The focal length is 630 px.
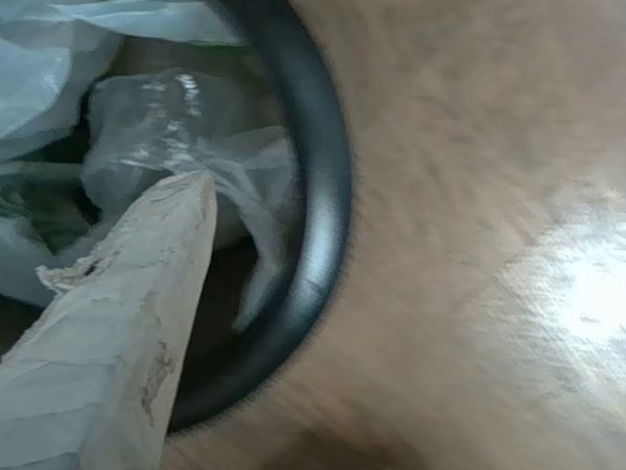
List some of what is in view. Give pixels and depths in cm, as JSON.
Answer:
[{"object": "bag", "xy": [2, 118], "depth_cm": 27.6}]

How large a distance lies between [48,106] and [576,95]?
41.3 cm

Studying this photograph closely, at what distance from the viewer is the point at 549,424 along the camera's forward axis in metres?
0.621

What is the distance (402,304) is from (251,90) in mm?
354

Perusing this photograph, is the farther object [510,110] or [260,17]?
[510,110]

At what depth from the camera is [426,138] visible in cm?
53.3

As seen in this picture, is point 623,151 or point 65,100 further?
point 623,151

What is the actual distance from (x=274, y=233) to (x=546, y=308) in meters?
0.414

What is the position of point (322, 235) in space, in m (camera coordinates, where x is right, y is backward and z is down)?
(0.004, -0.227, 0.000)

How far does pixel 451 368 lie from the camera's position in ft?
1.987

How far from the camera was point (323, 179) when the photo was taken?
0.728ft

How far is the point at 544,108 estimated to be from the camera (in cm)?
51.9

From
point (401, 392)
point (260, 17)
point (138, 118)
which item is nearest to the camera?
point (260, 17)

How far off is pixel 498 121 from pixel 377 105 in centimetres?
10.5

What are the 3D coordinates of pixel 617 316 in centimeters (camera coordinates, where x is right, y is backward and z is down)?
(29.3, -57.8, 7.8)

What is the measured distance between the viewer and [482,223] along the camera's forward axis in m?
0.555

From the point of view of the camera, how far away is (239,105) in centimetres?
27.3

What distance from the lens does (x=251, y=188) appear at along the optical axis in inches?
10.38
